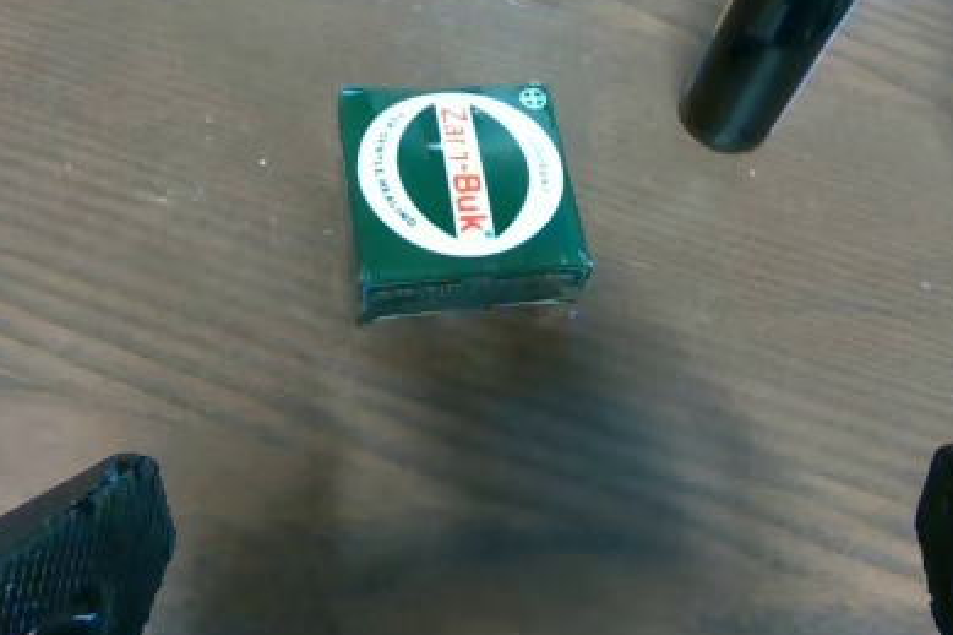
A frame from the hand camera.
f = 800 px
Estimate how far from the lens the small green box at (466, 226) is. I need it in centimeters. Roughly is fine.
21 cm.
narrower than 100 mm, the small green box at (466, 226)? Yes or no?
Yes.
